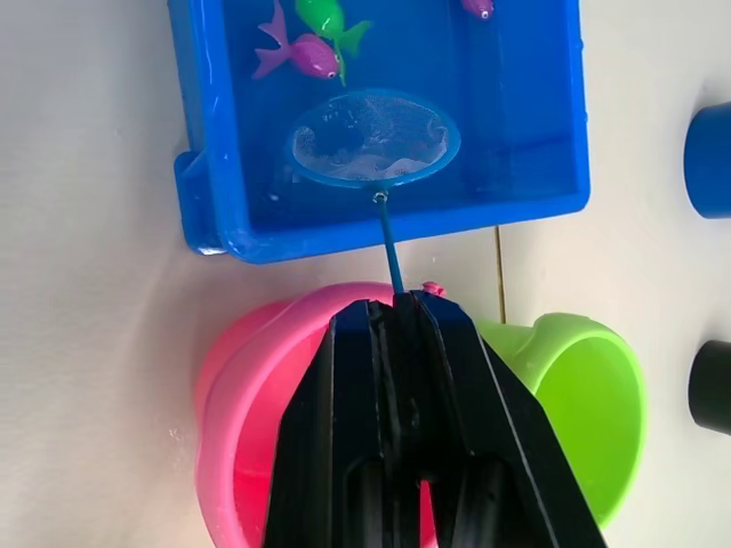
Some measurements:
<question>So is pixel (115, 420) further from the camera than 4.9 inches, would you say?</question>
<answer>Yes.</answer>
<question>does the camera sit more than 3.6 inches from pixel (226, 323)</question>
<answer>Yes.</answer>
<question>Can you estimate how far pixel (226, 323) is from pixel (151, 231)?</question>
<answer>2.0 inches.</answer>
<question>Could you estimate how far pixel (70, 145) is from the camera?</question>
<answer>6.6 inches.</answer>
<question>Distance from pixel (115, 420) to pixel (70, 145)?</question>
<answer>4.4 inches.</answer>
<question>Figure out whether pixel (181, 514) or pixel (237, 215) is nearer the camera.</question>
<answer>Pixel (237, 215).</answer>
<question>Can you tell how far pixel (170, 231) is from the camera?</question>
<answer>7.4 inches.</answer>
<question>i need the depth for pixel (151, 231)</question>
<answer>7.3 inches.</answer>
